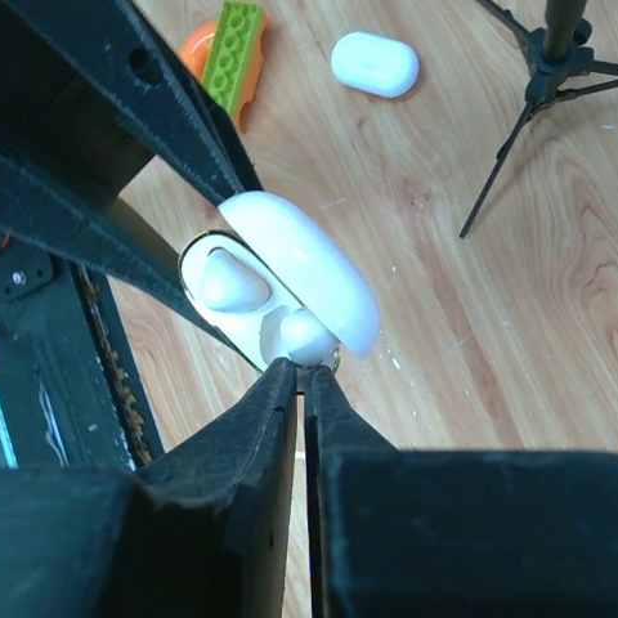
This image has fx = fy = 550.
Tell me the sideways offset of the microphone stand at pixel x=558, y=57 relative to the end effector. Right by 0.138 m
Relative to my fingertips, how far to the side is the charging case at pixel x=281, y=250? Left by 0.004 m
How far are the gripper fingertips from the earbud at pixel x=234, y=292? 0.028 m
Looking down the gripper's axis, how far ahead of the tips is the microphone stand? 0.225 m
